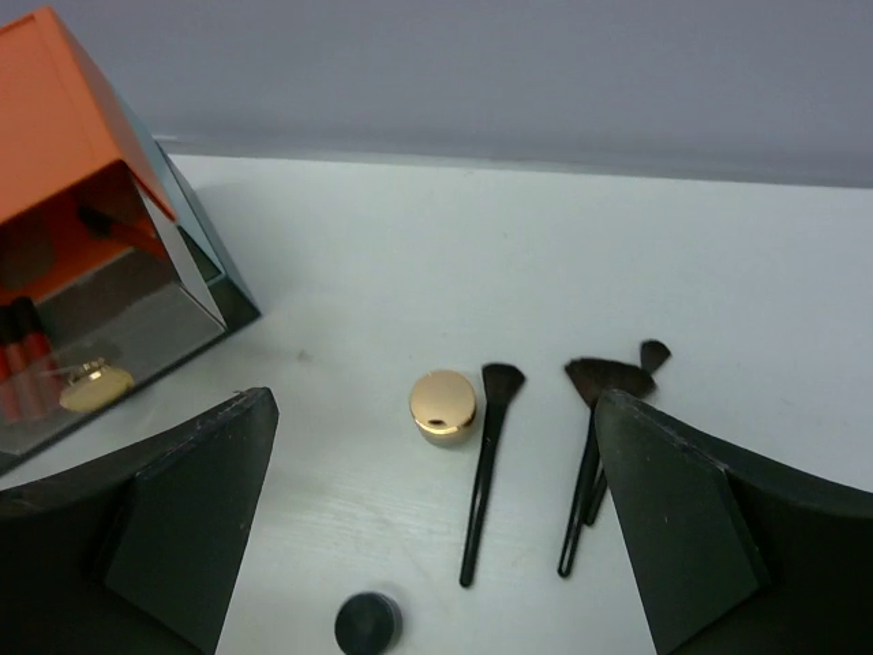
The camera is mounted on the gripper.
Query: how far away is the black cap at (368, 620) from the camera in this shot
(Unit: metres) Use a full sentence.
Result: The camera sees the black cap at (368, 620) at a depth of 0.384 m.
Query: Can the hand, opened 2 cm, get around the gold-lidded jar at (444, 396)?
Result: No
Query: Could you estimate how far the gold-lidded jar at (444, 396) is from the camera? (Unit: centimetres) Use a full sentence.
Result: The gold-lidded jar at (444, 396) appears at a camera distance of 44.2 cm.
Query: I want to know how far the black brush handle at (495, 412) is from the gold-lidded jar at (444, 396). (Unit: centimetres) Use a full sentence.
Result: Taking depth into account, the black brush handle at (495, 412) and the gold-lidded jar at (444, 396) are 5.7 cm apart.
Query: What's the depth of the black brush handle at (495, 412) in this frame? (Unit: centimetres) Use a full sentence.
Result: The distance between the lens and the black brush handle at (495, 412) is 47.1 cm.
